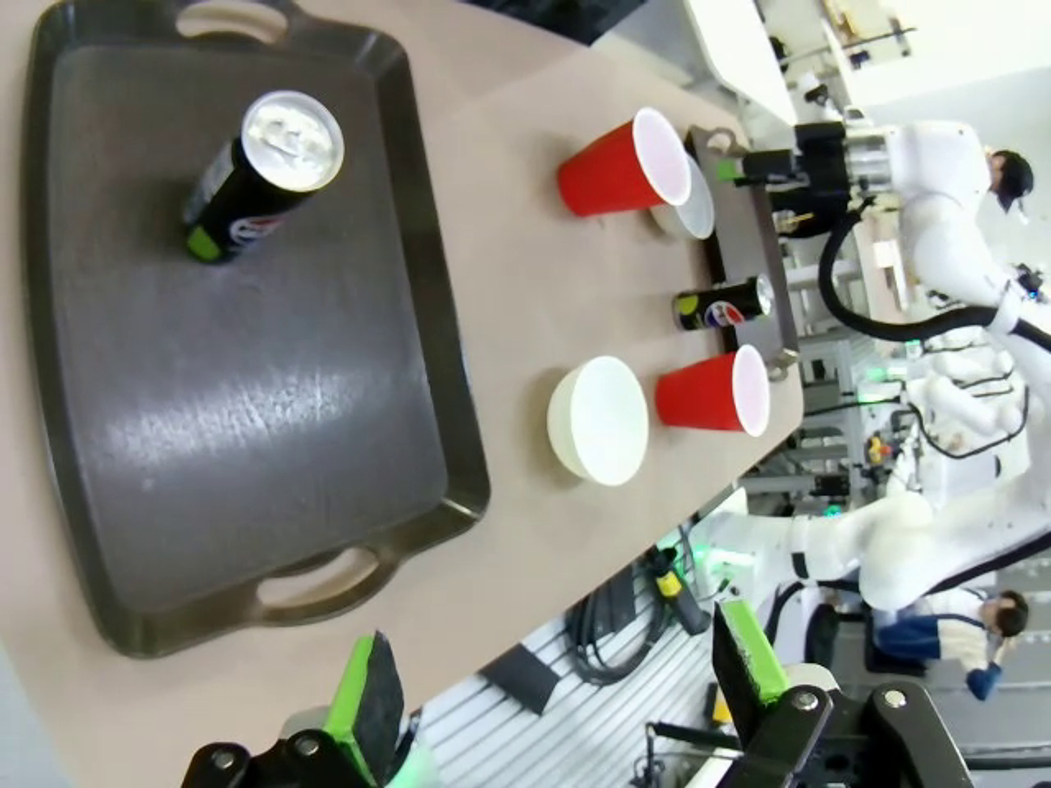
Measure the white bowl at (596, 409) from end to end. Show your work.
Physical size ≈ 11.4 cm
Edges: (597, 357), (597, 483)
Size in the image = 483 − 357 = 126 px
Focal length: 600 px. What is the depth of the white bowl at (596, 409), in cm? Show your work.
Distance = focal length × physical size ÷ size in the image = 600 × 11.4 ÷ 126 = 54.3 cm
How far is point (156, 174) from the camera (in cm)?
30.3
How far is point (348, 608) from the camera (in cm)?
37.2
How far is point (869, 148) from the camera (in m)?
0.555
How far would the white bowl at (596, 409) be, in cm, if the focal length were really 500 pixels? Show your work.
Distance = focal length × physical size ÷ size in the image = 500 × 11.4 ÷ 126 = 45.2 cm
